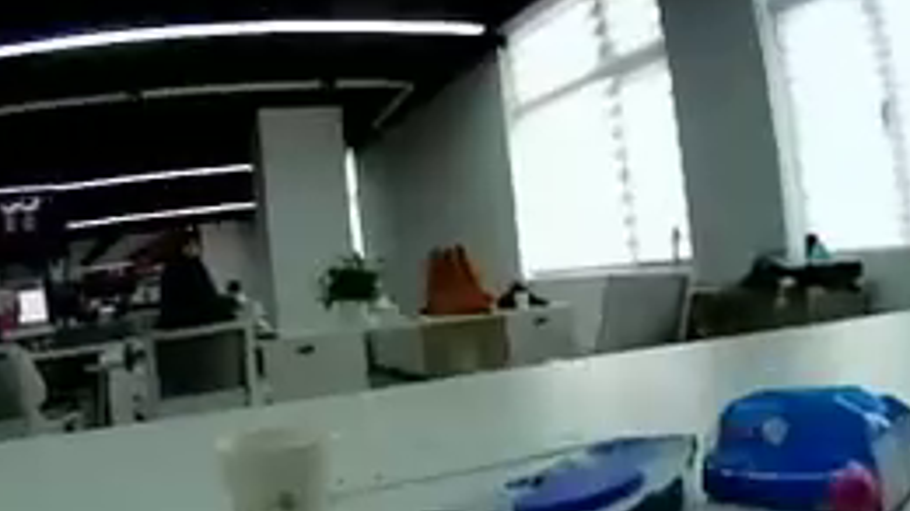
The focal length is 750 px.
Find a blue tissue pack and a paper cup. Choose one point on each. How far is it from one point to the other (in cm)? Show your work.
Blue tissue pack: at (820, 446), depth ≈ 42.5 cm
Paper cup: at (278, 463), depth ≈ 40.6 cm
Gap across the image ≈ 32.9 cm
Depth gap = 42.5 - 40.6 = 1.9 cm
Straight-line distance = √(gap across the image² + depth gap²) = √(32.9² + 1.9²) = 33.0 cm
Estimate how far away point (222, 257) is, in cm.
567.4
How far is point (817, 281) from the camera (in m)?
2.69
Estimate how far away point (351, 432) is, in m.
0.94
